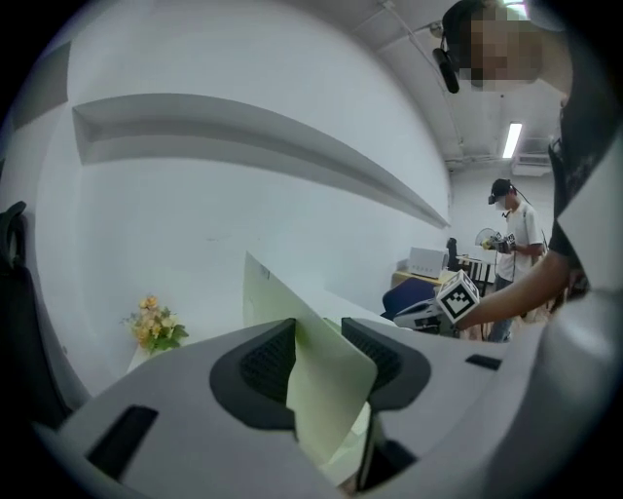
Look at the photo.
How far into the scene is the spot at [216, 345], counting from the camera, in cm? Approx. 6.5cm
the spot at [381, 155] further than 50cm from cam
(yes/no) Yes
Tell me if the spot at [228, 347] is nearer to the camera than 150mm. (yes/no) Yes
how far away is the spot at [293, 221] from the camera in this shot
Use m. Approx. 0.643m
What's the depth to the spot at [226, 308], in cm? Approx. 50.8cm
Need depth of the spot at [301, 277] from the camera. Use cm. Approx. 70.1cm
